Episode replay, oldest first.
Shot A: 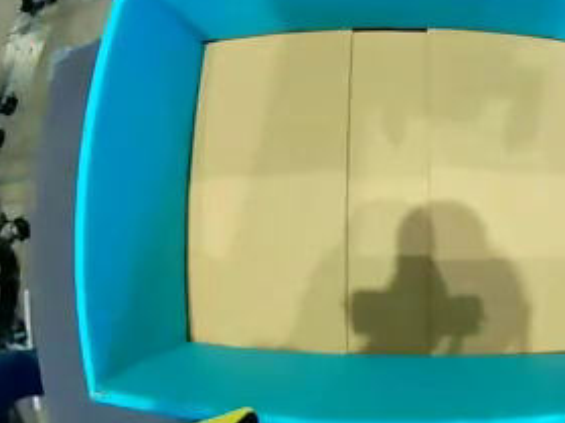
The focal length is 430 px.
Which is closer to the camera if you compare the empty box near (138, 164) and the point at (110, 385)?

It's the point at (110, 385).

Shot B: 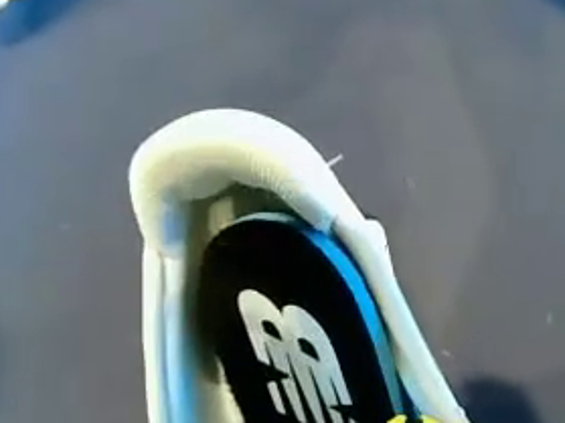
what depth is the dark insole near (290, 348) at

It's 11.4 centimeters away.

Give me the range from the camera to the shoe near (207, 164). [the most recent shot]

9.6 centimeters or so.

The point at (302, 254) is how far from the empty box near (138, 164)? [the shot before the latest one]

About 15.0 centimeters, straight-line.

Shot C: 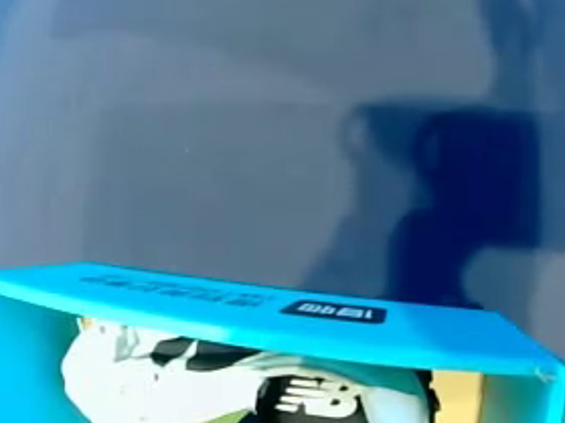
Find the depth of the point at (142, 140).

The point at (142, 140) sits about 37.0 centimeters away.

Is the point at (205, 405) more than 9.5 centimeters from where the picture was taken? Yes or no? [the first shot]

yes

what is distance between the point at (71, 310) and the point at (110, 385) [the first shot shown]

Around 21.6 centimeters, point to point.

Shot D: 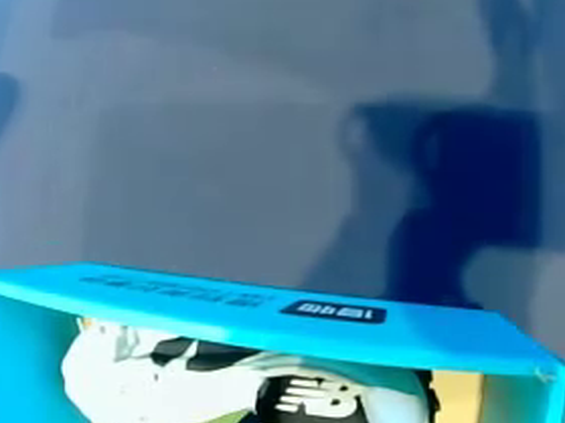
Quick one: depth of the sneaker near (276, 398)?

It's 27.0 centimeters away.

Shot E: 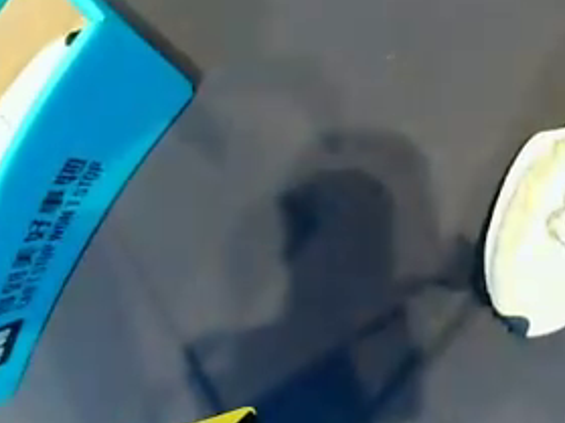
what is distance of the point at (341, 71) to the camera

It's about 30.9 centimeters away.

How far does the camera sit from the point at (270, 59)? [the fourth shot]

Estimated at 34.2 centimeters.

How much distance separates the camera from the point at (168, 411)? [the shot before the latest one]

Estimated at 24.4 centimeters.

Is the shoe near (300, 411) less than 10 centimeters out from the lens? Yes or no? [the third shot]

no

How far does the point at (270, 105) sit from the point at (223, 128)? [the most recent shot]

~3.9 centimeters

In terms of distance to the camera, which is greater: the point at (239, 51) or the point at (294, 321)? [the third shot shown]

The more distant is the point at (239, 51).

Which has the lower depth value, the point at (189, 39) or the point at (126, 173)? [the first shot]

The closer one is the point at (126, 173).

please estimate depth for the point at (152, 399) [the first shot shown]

Depth: 23.1 centimeters.

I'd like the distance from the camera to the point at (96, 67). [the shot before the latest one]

I'd say 39.9 centimeters.

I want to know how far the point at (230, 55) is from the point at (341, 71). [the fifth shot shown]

About 8.9 centimeters.

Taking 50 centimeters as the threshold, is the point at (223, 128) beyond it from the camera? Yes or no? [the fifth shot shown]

no

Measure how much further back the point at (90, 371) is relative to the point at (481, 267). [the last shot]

That's about 5.6 centimeters.

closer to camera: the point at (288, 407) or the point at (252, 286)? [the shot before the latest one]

Pretty sure it's the point at (288, 407).

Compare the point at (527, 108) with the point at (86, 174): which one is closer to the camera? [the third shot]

The point at (527, 108), I think.

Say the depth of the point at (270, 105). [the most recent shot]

The camera is 31.8 centimeters from the point at (270, 105).

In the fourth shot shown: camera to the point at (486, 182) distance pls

Maybe 28.4 centimeters.

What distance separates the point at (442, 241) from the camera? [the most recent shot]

I'd say 29.6 centimeters.

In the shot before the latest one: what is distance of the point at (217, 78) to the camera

35.4 centimeters, roughly.

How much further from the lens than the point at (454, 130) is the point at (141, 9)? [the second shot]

Close to 6.7 centimeters.

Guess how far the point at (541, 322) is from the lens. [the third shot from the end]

26.2 centimeters.

